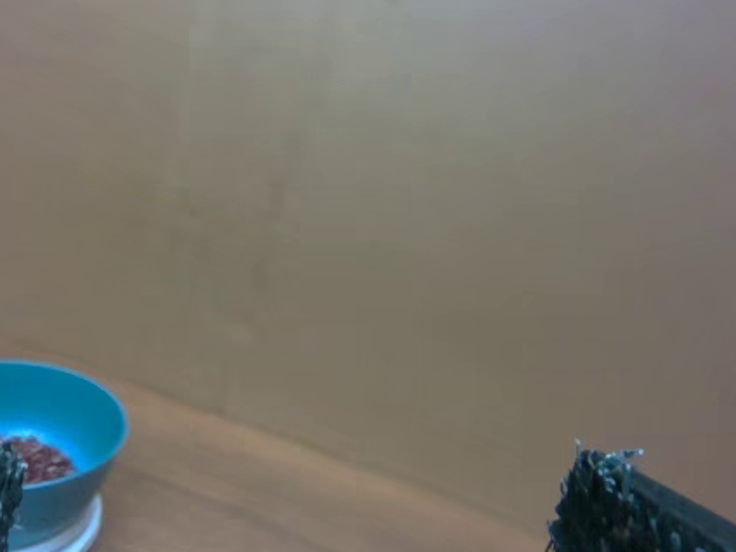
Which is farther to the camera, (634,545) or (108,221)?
(108,221)

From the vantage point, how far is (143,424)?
0.610m

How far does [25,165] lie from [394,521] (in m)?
0.603

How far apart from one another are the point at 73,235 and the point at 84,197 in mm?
51

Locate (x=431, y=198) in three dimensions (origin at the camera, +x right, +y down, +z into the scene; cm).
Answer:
(6.6, -8.2, 61.5)

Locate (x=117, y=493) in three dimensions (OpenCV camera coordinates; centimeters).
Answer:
(-22.7, 19.9, 48.7)

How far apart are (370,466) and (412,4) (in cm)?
51.2

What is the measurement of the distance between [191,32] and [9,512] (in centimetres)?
62.8

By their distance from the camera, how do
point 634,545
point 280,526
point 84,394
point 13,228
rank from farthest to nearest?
point 13,228 → point 280,526 → point 84,394 → point 634,545

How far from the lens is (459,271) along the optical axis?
62.4cm

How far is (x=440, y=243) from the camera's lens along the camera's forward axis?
0.622 m

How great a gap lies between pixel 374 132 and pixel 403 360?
0.830 ft

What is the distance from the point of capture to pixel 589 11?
574 millimetres

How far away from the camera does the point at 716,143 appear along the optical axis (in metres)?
0.581

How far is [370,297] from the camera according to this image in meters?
0.638

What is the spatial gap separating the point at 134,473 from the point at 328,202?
0.345 m

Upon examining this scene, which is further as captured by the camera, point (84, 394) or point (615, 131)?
point (615, 131)

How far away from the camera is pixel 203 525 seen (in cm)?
49.0

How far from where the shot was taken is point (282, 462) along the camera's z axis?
2.068ft

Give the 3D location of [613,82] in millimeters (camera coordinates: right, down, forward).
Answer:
(238, -189, 582)

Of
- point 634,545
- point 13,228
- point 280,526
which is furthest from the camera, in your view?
point 13,228

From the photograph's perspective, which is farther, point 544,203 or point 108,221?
point 108,221

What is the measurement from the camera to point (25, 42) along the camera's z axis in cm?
63.2
